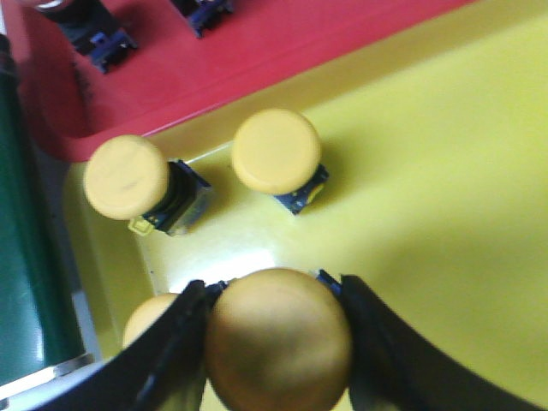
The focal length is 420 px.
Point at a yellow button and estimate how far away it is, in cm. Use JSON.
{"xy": [276, 149], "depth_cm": 17.7}
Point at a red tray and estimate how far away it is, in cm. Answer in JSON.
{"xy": [180, 76], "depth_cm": 27.4}
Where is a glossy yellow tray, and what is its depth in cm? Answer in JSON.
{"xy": [429, 117], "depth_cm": 24.9}
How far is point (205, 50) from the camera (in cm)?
27.5
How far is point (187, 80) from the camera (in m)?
0.273
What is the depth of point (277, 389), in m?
0.092
